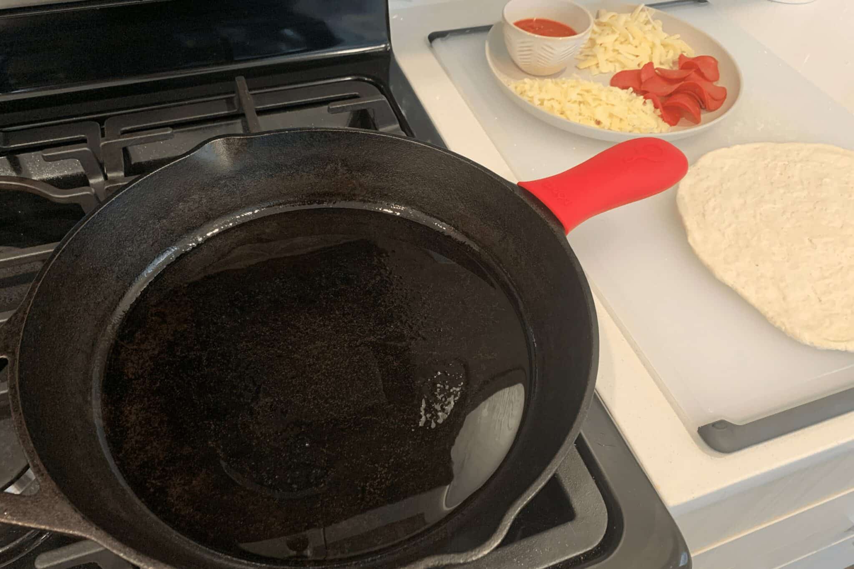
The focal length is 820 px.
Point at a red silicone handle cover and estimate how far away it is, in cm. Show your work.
Position in the image: (610, 179)
Edge pixels: (541, 201), (683, 155)
Apparent span = √((683 - 541)² + (201 - 155)²) = 149 px
Real span ≈ 12.5 cm
Distance = focal length · real span / apparent span = 820 · 12.5 / 149 = 68.8 cm
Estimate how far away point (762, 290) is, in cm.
73.2
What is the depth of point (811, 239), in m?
0.782
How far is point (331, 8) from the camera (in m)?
0.815
